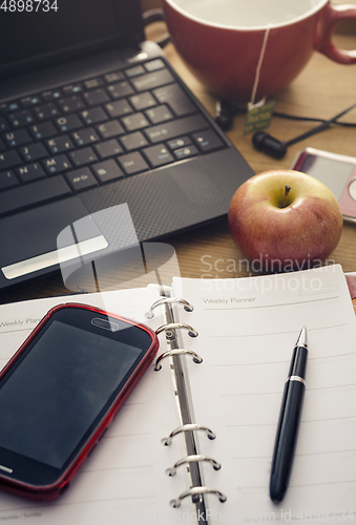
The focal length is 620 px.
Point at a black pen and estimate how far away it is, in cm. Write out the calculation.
Pixel: (289, 419)
Opposite edges: (274, 501), (304, 327)
Size in pixels = √((304 − 274)² + (501 − 327)²) = 177 px
Real size ≈ 10.2 cm
Distance = focal length × real size ÷ size in pixels = 620 × 10.2 ÷ 177 = 35.7 cm
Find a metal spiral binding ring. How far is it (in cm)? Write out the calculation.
Pixel: (197, 492)
Opposite edges: (170, 501), (222, 492)
Size in pixels = √((222 − 170)² + (501 − 492)²) = 53 px
Real size ≈ 2.9 cm
Distance = focal length × real size ÷ size in pixels = 620 × 2.9 ÷ 53 = 33.9 cm
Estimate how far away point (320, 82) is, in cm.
57.2
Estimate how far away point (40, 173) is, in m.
0.457
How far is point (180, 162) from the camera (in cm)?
47.1
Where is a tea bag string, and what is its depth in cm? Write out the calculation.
Pixel: (258, 67)
Opposite edges: (251, 107), (269, 25)
Size in pixels = √((269 − 251)² + (107 − 25)²) = 84 px
Real size ≈ 6.5 cm
Distance = focal length × real size ÷ size in pixels = 620 × 6.5 ÷ 84 = 48.0 cm
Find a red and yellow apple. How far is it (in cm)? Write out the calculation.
Pixel: (285, 221)
Opposite edges: (229, 210), (340, 231)
Size in pixels = √((340 − 229)² + (231 − 210)²) = 113 px
Real size ≈ 7.7 cm
Distance = focal length × real size ÷ size in pixels = 620 × 7.7 ÷ 113 = 42.2 cm
